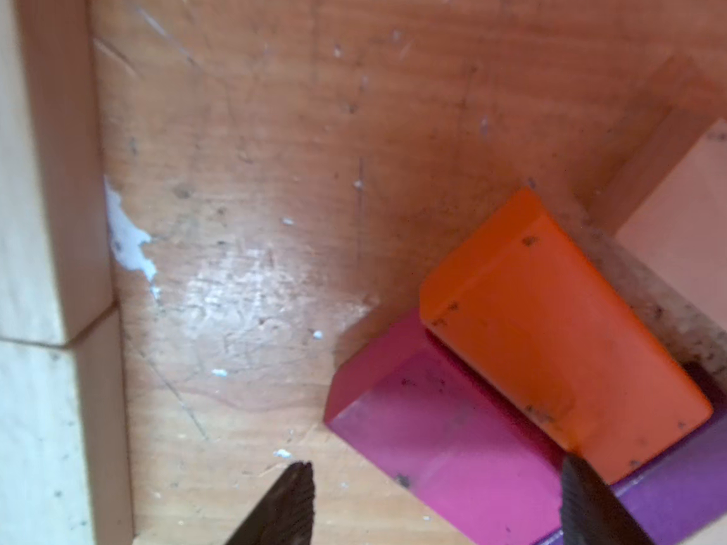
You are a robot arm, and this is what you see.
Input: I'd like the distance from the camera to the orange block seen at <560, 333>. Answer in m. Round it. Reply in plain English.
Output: The camera is separated from the orange block seen at <560, 333> by 0.07 meters.
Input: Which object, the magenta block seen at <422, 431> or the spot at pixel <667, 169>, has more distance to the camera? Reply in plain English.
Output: Seen from the camera, of the magenta block seen at <422, 431> and the spot at pixel <667, 169> the further one is the magenta block seen at <422, 431>.
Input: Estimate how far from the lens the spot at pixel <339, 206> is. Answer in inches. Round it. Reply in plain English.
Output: The spot at pixel <339, 206> appears at a camera distance of 3 inches.
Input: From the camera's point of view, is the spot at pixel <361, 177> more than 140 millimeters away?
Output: Nope
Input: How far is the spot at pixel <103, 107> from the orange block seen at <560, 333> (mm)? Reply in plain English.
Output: The 3D distance between the spot at pixel <103, 107> and the orange block seen at <560, 333> comes to 90 millimeters.
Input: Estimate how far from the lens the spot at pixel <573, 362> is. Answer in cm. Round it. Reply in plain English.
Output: The distance between the lens and the spot at pixel <573, 362> is 8 centimeters.
